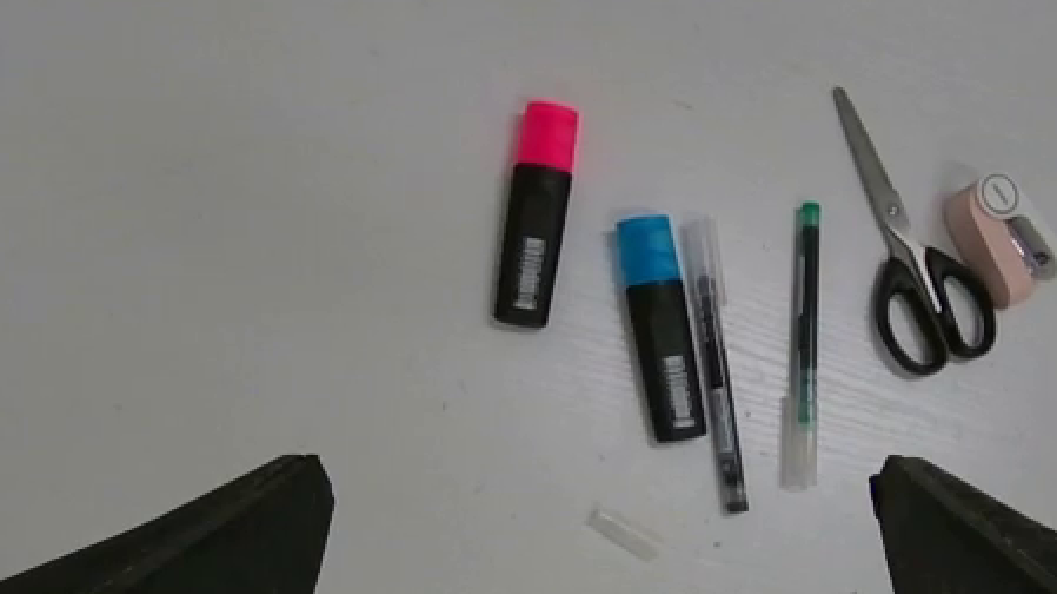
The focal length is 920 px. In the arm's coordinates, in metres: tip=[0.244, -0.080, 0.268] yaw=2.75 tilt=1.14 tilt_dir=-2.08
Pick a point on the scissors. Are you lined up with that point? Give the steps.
Scissors: at (916, 272)
Spot straight below the gripper: (478, 551)
Gap right in the picture ~ 0.214 m
Gap up in the picture ~ 0.139 m
Picture right, in the arm's axes = (cos(yaw), sin(yaw)) = (cos(2.75), sin(2.75)) = (-0.924, 0.382)
Picture up, in the arm's axes = (-sin(yaw), cos(yaw)) = (-0.382, -0.924)
Move = gap right * picture right + gap up * picture up = 0.214 * (-0.924, 0.382) + 0.139 * (-0.382, -0.924) = (-0.251, -0.047) m
New position = tip + move = (0.244, -0.080) + (-0.251, -0.047) = (-0.007, -0.127) m
Distance to move = sqrt((-0.251)**2 + (-0.047)**2) = 0.255 m
Lined up (within 0.02 m)? 0.255 >= 0.02, so no
